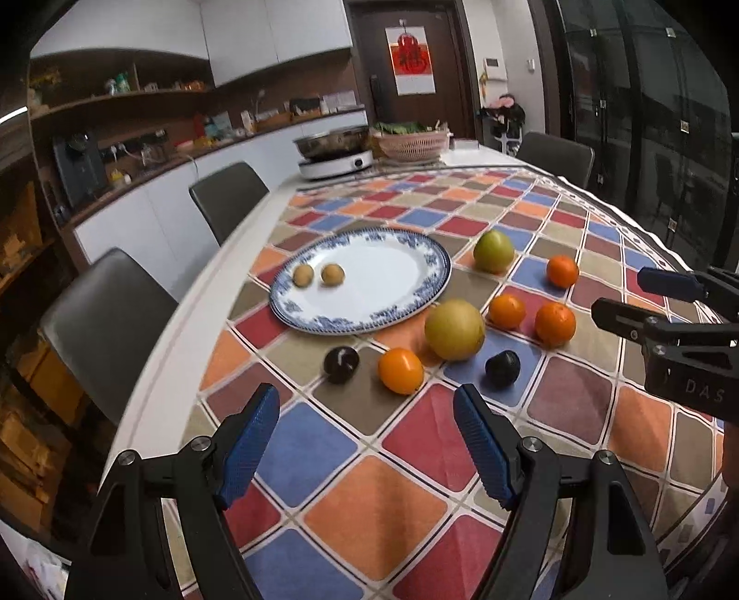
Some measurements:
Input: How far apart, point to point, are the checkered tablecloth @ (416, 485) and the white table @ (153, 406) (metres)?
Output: I'd say 0.27 m.
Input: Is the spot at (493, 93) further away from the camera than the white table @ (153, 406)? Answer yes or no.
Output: yes
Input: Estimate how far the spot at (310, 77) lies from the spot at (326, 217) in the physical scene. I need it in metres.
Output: My estimate is 1.95 m.
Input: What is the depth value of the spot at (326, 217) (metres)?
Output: 0.53 m from the camera.
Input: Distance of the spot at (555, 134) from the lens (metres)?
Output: It's 1.33 m away.
